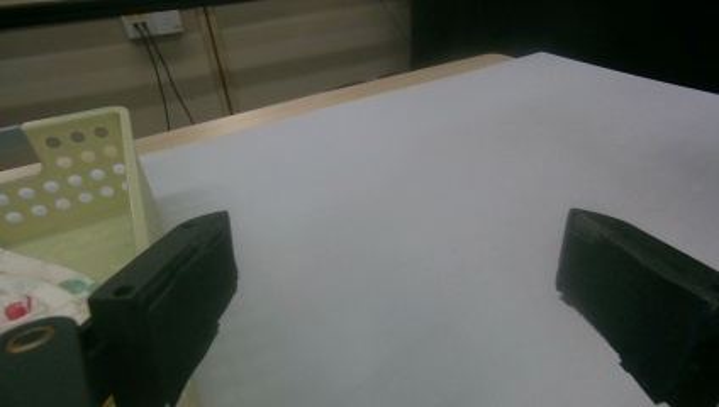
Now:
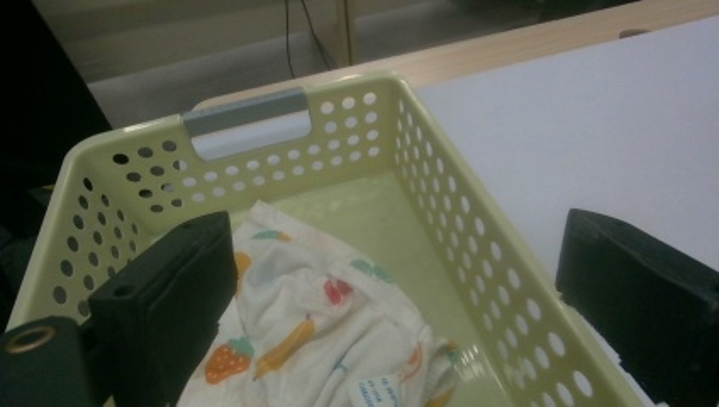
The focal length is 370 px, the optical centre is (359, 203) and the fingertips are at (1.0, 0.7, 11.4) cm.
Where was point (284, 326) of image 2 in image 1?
out of view
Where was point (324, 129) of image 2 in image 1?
[58, 165]
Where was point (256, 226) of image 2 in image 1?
out of view
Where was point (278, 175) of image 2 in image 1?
[15, 217]
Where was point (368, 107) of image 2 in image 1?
[104, 141]
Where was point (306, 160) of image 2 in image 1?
[45, 198]
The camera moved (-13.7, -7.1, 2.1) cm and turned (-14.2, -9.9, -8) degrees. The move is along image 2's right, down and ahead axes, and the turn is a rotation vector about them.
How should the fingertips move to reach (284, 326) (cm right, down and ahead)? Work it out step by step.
Match in image 1: out of view, so can't triangulate
Estimated depth ≈ 20.0 cm
Right of the camera = (x - centre x) · depth / focal length = (284 - 359) · 20.0 / 370 = -4.1 cm
Down from the camera = (y - centre y) · depth / focal length = (326 - 203) · 20.0 / 370 = 6.6 cm
Offset = (right, down, depth) - fingertips = (-4.1, 6.6, 20.0) - (1.0, 0.7, 11.4) = (-5.1, 5.9, 8.6) cm
Between the fingers? no
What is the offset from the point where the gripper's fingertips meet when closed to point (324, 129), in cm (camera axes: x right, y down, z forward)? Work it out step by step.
Match in image 1: (58, 165)
Lens distortion: small
With the camera's turn undone = (58, 165) rotated by (14.2, 9.9, 8) degrees = (150, 42)
Parallax in x = 150 - 324 = -174 px
Pixels from centre = 150 - 359 = -209 px
Depth = (focal length · move right - pixels from centre · move ahead) / parallax = (370 · (-13.7) - (-209) · 2.1) / (-174) = (-5069 - (-438.9)) / (-174) = -4630.1 / (-174) = 26.6 cm
Right of the camera = (x - centre x) · depth / focal length = (324 - 359) · 26.6 / 370 = -2.5 cm
Down from the camera = (y - centre y) · depth / focal length = (129 - 203) · 26.6 / 370 = -5.3 cm
Offset = (right, down, depth) - fingertips = (-2.5, -5.3, 26.6) - (1.0, 0.7, 11.4) = (-3.5, -6.0, 15.2) cm
Between the fingers? no
